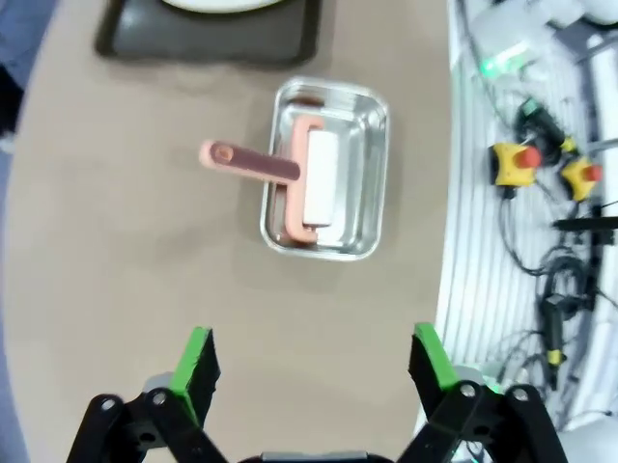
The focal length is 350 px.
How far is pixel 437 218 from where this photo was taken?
17.33 inches

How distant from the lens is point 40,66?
1.116 feet

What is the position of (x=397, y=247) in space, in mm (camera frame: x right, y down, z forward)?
(112, 13, 430)

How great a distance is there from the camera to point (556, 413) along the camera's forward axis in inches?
24.87

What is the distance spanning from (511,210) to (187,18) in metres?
0.662

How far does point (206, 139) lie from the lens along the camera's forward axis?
38.7 centimetres

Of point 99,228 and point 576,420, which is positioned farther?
point 576,420

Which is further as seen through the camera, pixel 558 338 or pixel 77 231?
pixel 558 338

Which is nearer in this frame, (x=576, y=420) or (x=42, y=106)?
(x=42, y=106)

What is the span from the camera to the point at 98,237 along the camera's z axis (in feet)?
1.194

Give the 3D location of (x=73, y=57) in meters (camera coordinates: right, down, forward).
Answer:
(-0.313, -0.240, 0.351)

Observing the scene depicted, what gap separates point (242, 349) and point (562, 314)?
0.658 meters

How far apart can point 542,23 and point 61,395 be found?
0.976 metres

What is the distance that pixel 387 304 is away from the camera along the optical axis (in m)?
0.428

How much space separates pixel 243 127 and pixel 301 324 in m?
0.243

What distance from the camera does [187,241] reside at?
385 mm

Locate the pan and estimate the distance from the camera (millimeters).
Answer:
(359, 193), 415 millimeters

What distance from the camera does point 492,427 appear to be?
0.087 m
